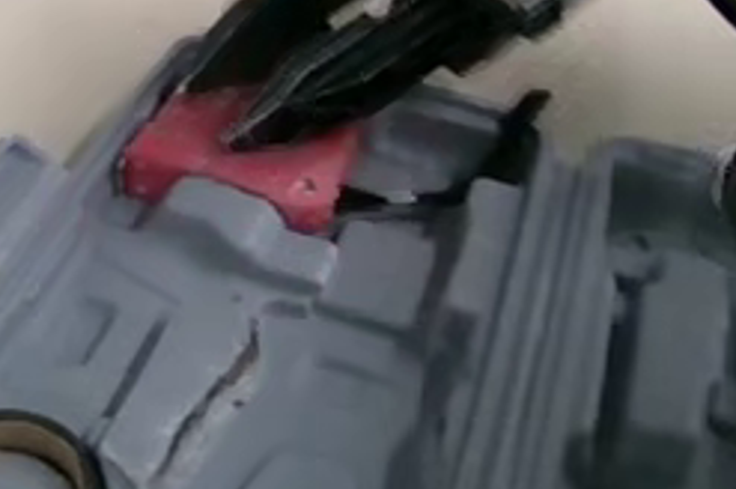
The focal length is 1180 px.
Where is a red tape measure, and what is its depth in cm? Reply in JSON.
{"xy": [227, 153], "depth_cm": 32.2}
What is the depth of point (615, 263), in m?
0.30
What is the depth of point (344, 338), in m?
0.28
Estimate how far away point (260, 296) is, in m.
0.29
